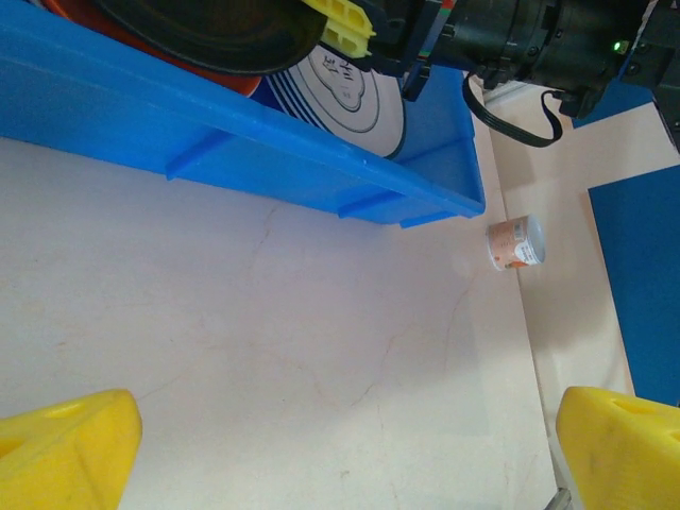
Q: Please report the distance between the fingertips and the white plate at [357, 105]. In cm, please.
A: About 32.5 cm
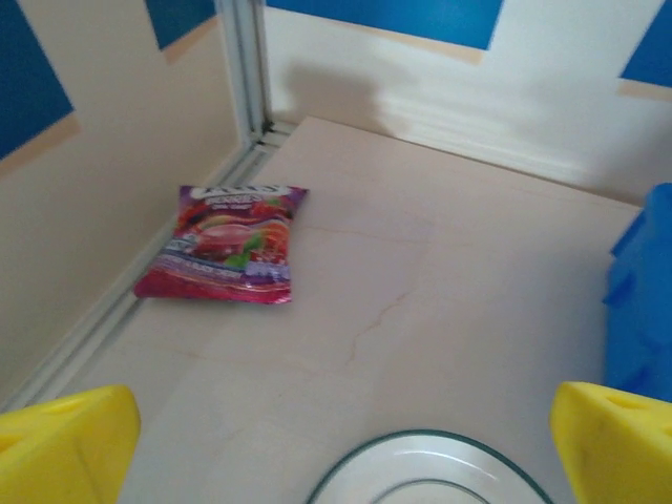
Q: Please report the distance between the fingertips and the snack packet at [225, 252]. In cm, please.
A: About 27.1 cm
